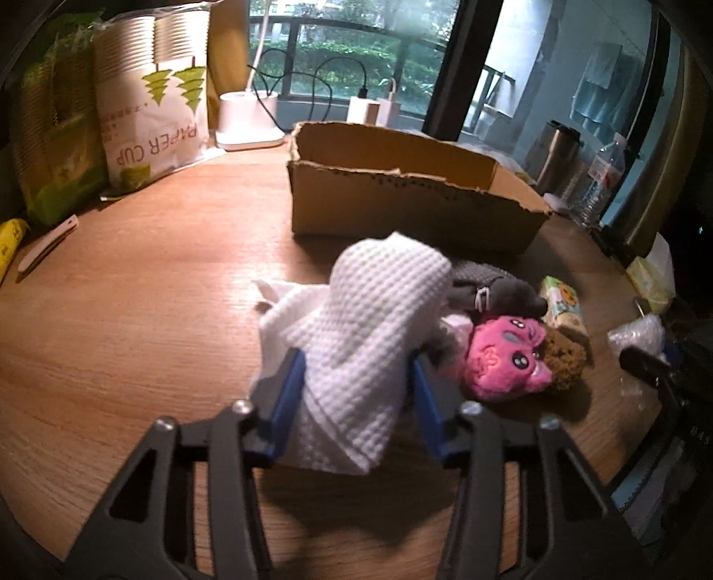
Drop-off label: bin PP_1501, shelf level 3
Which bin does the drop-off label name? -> The label names bin PP_1501.
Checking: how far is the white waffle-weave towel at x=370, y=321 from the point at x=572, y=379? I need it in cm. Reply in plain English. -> approx 16.7 cm
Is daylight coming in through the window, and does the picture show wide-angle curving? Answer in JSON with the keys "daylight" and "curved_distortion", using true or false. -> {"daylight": true, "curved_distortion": true}
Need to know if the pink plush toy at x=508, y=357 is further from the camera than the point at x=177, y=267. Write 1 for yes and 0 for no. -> 0
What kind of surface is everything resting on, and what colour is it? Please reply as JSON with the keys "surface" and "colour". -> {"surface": "wooden tabletop", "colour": "brown"}
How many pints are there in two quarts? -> There are four pints in two quarts.
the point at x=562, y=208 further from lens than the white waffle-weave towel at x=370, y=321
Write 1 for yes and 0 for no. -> 1
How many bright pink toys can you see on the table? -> There is one bright pink toy on the table.
